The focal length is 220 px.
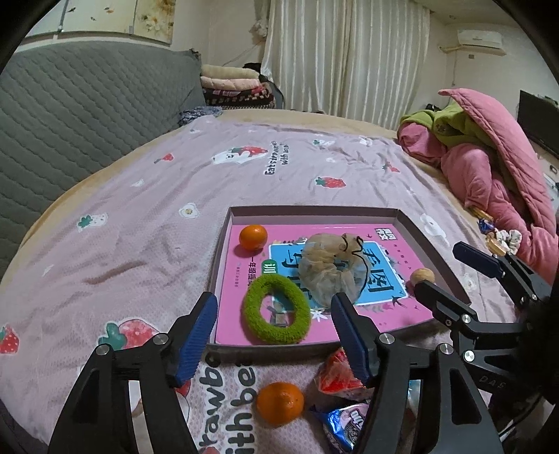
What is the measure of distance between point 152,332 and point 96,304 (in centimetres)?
10.6

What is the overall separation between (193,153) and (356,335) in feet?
2.091

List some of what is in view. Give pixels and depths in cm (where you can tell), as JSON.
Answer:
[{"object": "pink book", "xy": [391, 307], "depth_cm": 21.8}, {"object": "green fuzzy ring", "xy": [277, 313]}, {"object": "walnut", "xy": [422, 277]}, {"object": "grey headboard", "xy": [87, 105]}, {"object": "shallow box lid", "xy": [420, 244], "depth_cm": 29.3}, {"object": "beige mesh pouch", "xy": [331, 267]}]

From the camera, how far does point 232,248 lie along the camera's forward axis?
11.69 inches

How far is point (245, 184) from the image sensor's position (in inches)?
17.53

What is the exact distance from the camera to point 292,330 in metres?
0.176

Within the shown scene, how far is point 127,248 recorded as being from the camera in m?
0.271

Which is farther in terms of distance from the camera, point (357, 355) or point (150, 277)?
point (150, 277)

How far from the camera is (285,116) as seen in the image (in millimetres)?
1190

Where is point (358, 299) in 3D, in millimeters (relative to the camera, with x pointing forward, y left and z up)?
(229, -95, -70)

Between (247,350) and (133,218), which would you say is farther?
(133,218)

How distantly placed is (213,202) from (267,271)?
0.616 ft

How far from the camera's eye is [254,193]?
0.420m

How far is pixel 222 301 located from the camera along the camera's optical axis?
22.4 cm

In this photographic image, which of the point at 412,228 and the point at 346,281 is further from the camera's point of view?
the point at 412,228

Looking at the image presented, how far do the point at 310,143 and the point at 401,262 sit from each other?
548mm

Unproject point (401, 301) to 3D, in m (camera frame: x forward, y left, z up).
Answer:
(0.223, -0.153, -0.076)

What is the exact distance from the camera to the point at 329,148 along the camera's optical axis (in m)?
0.670
